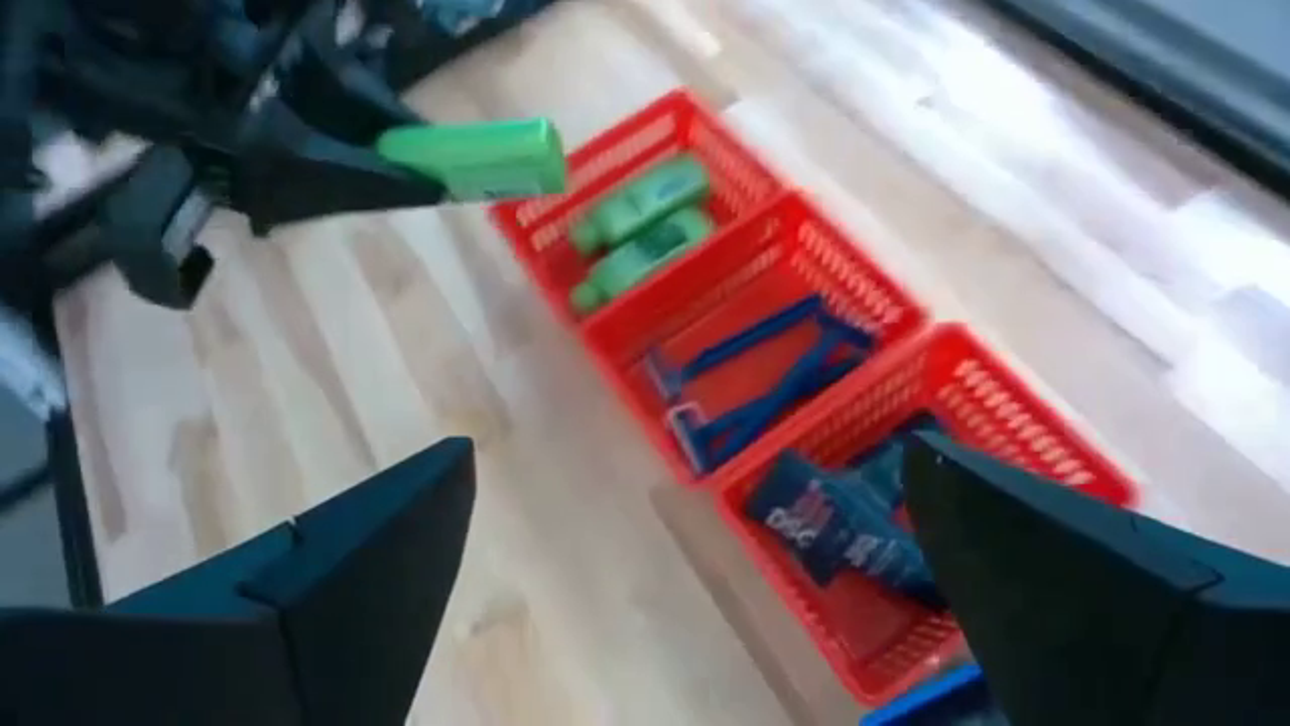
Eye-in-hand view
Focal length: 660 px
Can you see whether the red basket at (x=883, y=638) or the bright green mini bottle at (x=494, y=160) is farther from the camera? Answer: the red basket
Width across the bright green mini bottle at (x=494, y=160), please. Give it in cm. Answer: 3cm
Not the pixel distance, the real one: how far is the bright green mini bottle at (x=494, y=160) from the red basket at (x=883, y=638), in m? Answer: 0.29m
